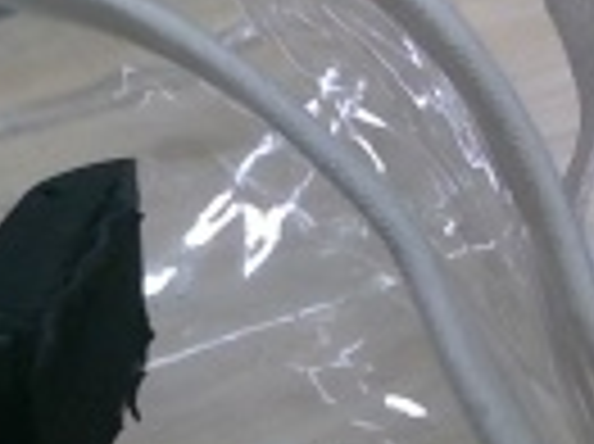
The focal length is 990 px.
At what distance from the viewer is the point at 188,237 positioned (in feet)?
1.001

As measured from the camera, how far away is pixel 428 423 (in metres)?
0.276

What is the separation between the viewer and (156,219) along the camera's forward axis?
30.8cm

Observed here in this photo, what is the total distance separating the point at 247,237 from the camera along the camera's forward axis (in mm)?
303

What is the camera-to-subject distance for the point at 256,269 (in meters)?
0.299

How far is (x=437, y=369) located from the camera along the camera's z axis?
0.917 ft

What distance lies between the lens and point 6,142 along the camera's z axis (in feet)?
1.063

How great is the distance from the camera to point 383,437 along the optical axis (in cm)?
27.6

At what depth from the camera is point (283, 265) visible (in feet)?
0.980
